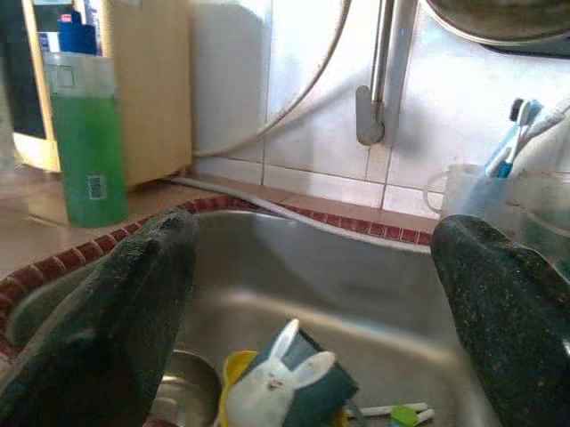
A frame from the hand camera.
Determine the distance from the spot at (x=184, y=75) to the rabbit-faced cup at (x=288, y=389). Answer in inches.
17.5in
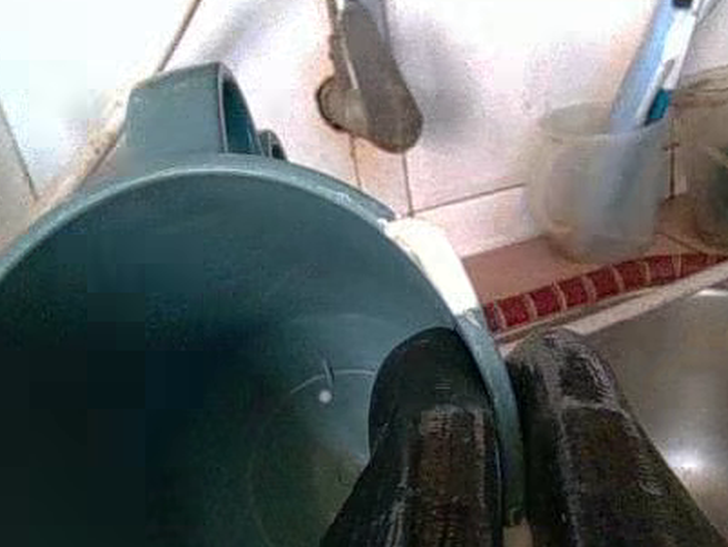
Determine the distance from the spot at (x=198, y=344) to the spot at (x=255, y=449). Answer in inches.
1.0in
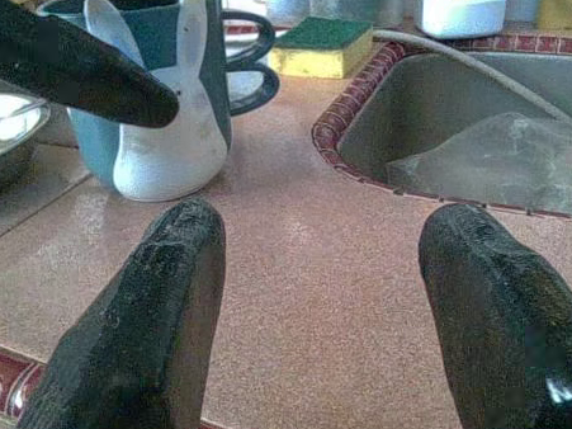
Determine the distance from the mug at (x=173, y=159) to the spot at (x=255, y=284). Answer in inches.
3.0in
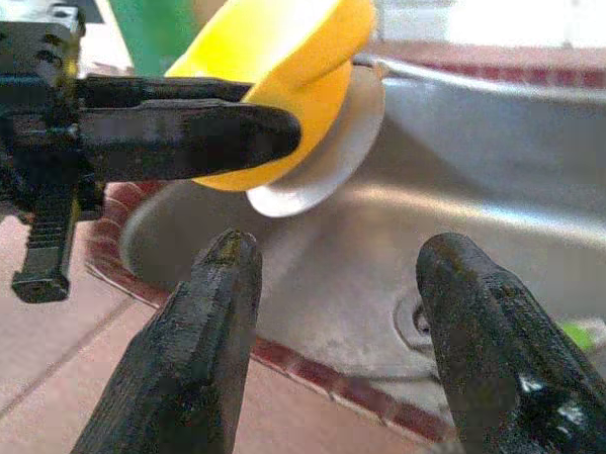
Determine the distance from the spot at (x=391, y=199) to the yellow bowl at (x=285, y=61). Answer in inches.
13.6in
